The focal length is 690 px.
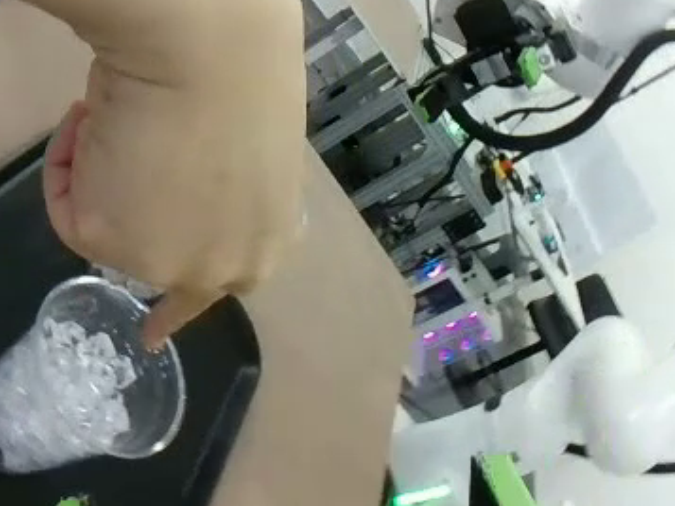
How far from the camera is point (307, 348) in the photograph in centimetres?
68.0

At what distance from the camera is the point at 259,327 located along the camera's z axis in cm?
62.7

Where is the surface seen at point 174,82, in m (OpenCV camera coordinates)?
(-0.049, -0.053, 0.203)

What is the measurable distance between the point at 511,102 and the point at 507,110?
32 mm

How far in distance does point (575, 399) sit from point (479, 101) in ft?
5.593

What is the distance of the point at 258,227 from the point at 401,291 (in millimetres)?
717

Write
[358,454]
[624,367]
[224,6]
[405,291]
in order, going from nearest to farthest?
[224,6]
[358,454]
[624,367]
[405,291]

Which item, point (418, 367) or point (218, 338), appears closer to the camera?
point (218, 338)

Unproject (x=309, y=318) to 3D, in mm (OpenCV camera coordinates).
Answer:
(-29, 68, 710)

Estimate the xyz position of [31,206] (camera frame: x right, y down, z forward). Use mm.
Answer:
(-216, -34, 452)

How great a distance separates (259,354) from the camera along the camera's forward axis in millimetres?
578

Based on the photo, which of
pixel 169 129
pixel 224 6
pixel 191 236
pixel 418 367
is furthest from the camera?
pixel 418 367

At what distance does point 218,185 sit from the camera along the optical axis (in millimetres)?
230

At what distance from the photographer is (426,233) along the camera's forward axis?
2614 millimetres

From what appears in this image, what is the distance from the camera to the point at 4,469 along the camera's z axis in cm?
33.5

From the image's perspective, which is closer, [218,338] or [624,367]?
[218,338]

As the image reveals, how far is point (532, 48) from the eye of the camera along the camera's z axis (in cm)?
52.2

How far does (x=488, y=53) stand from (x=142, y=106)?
0.425 metres

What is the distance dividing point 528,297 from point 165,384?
3.530 meters

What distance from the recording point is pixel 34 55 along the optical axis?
52.5cm

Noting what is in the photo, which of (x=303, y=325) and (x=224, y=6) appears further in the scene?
(x=303, y=325)

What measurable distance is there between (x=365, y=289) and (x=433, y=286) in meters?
1.975

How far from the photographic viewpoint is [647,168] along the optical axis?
160.95 inches
